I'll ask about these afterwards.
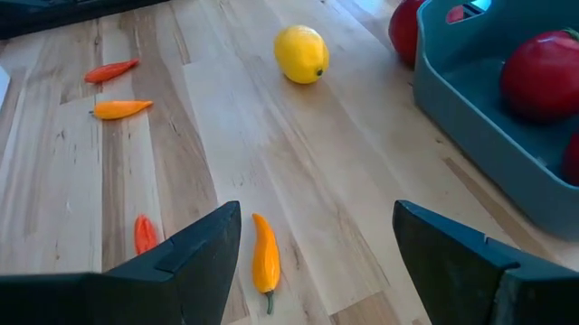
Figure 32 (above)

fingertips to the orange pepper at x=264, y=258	4 inches.
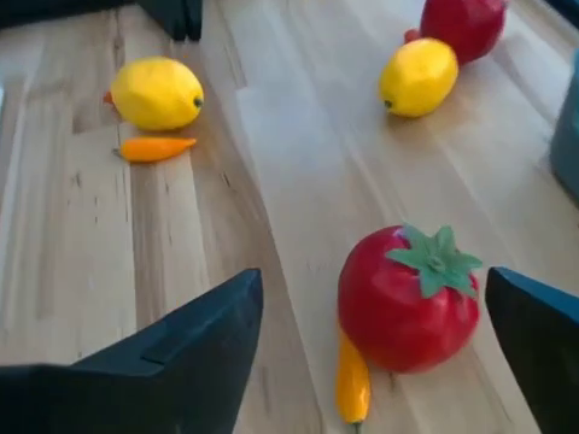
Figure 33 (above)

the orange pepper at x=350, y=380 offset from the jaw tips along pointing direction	2 inches.
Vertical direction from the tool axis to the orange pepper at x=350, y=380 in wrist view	Down.
